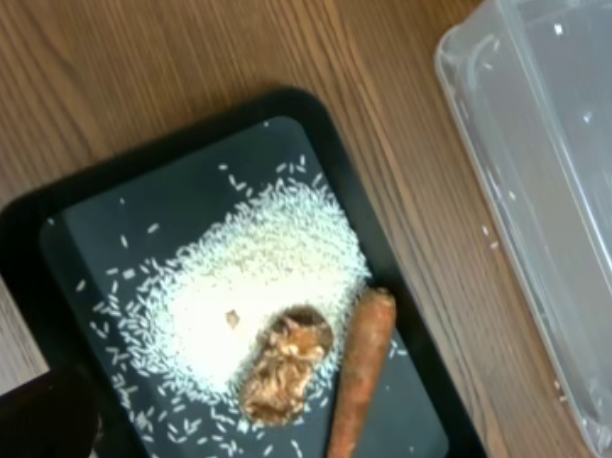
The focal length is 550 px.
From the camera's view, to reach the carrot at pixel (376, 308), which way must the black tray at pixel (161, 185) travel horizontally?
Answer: Right.
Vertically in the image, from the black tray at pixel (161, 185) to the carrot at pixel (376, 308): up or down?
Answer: Down.
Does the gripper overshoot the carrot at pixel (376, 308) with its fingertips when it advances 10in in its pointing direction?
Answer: Yes.
